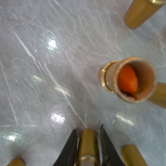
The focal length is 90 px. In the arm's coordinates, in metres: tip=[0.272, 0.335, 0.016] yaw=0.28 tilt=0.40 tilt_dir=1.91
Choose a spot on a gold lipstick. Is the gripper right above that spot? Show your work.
Gold lipstick: pixel (87, 143)
Where the gripper would land: (89, 134)
Gap right in the picture ≈ -0.001 m
Gap up in the picture ≈ 0.004 m
Picture right, in the arm's axes = (cos(yaw), sin(yaw)) = (cos(0.28), sin(0.28)) = (0.961, 0.276)
Picture up, in the arm's axes = (-sin(yaw), cos(yaw)) = (-0.276, 0.961)
Move = gap right * picture right + gap up * picture up = -0.001 * (0.961, 0.276) + 0.004 * (-0.276, 0.961) = (-0.002, 0.004) m
New position = tip + move = (0.272, 0.335) + (-0.002, 0.004) = (0.270, 0.339) m
Distance to move = sqrt((-0.002)^2 + 0.004^2) = 0.004 m
Lined up (within 0.02 m)? 0.004 < 0.02, so yes
